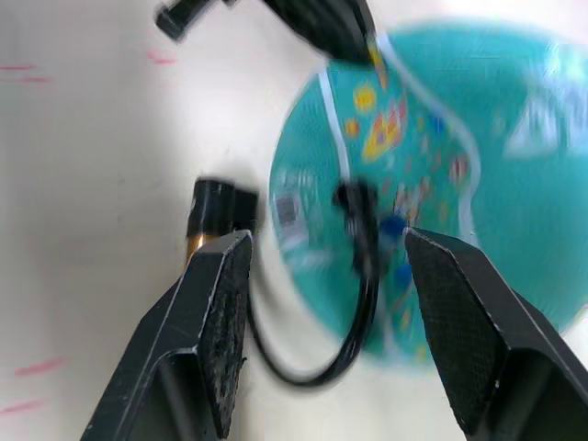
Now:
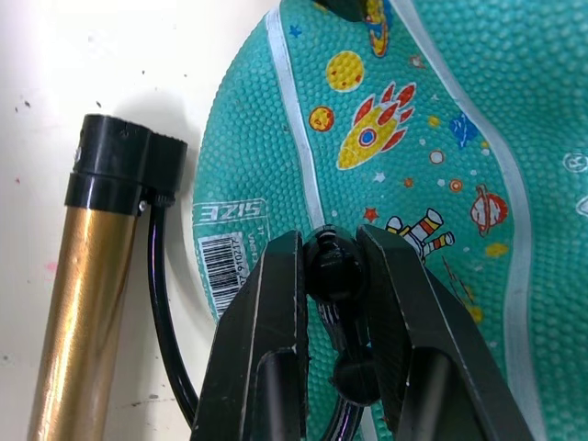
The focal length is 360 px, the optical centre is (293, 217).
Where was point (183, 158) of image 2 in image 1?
[257, 201]
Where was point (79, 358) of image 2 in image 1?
hidden
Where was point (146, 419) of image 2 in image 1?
[241, 404]
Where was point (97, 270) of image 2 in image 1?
hidden
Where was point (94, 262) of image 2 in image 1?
hidden
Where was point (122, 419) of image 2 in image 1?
hidden
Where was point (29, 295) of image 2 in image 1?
hidden
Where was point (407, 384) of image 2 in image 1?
on the gripper
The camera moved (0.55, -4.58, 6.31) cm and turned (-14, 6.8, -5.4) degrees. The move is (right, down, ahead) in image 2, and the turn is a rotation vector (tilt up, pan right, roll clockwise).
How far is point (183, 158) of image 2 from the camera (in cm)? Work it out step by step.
Same point in image 1: (257, 201)
Lens distortion: small
Without the rotation = (257, 201) rotated by (14, -6.8, 5.4) degrees = (217, 103)
Parallax in y = 103 − 158 = -55 px
Pixels from centre = 103 − 217 = -114 px
Depth = (focal length × move down − pixels from centre × move ahead) / parallax = (360 × (-4.58) − (-114) × 6.31) / (-55) = (-1648.8 − (-719.34)) / (-55) = -929.46 / (-55) = 16.9 cm
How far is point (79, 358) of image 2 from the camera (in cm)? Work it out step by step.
Same point in image 1: hidden, so can't triangulate
Depth by eye ≈ 14.5 cm
